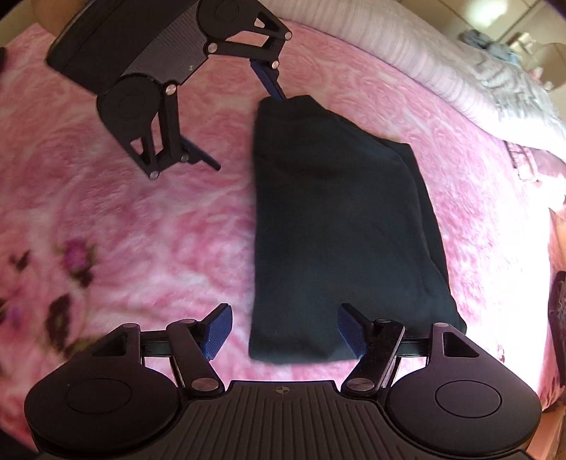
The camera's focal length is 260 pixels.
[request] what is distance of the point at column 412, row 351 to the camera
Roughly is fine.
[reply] Approx. 0.08 metres.
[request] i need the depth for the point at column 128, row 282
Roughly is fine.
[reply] Approx. 0.20 metres.
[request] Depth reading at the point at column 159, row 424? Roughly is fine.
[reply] Approx. 0.04 metres.
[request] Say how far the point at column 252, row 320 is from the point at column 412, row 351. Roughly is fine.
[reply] Approx. 0.17 metres.
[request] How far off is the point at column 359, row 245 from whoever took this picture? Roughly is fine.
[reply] Approx. 0.28 metres.
